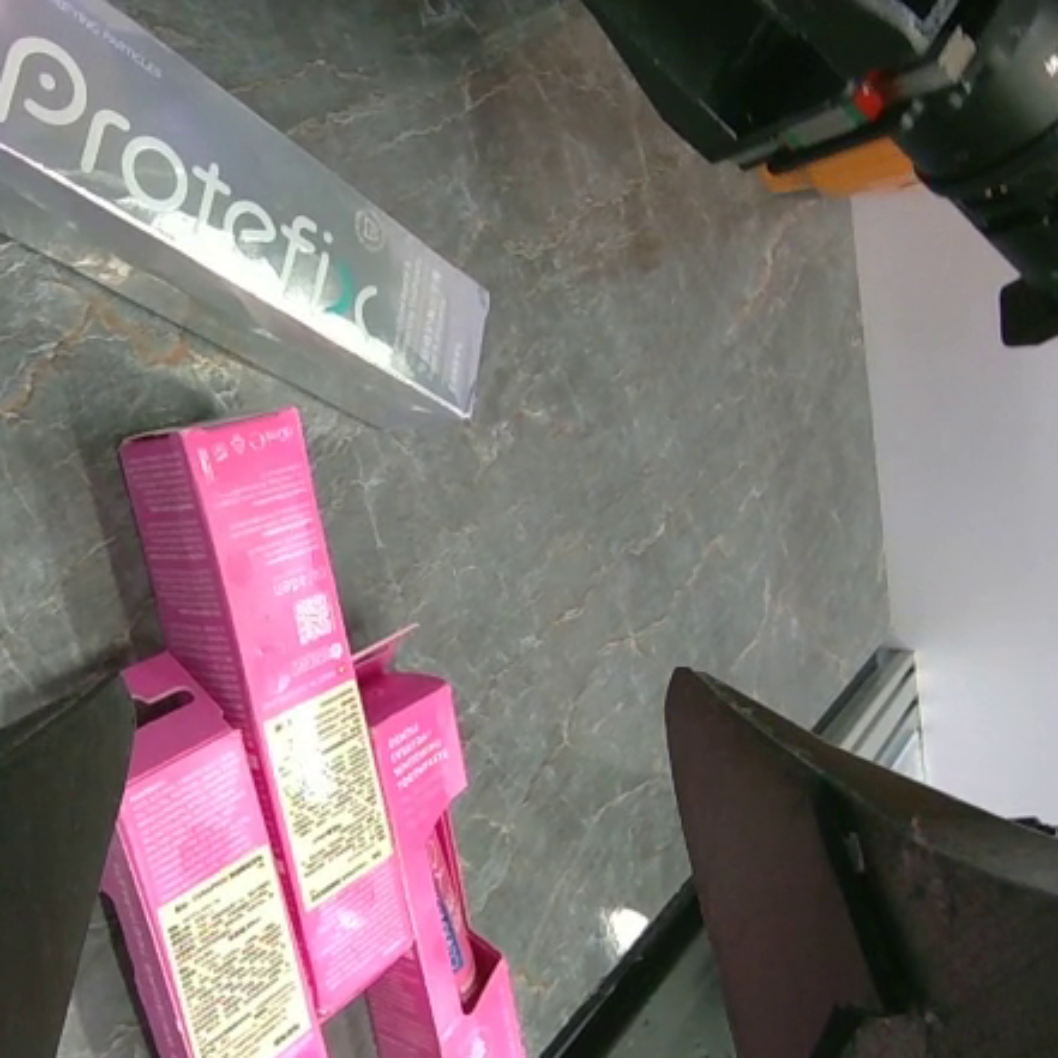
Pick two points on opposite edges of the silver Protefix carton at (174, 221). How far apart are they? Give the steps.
Physical size ≈ 5.3 cm
Edges: (135, 299), (236, 103)
Apparent size = sqrt((236 - 135)^2 + (299 - 103)^2) = 220 px
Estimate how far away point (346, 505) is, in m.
0.303
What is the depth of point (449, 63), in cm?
34.3
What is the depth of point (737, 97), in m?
0.251
